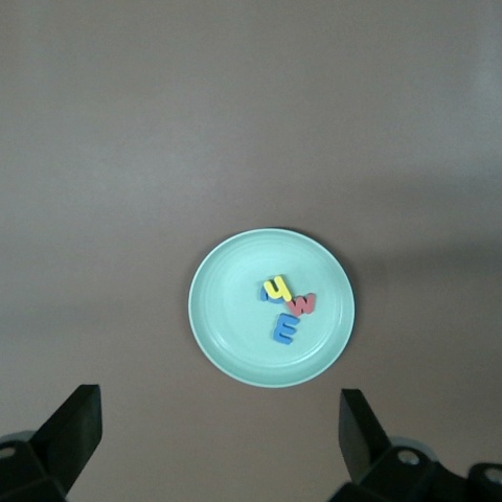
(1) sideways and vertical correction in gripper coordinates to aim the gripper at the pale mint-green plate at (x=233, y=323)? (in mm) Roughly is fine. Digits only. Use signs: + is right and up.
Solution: -7, -56
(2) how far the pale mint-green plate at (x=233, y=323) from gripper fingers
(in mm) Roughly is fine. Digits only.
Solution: 355
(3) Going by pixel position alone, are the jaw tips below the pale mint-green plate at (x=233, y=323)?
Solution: yes
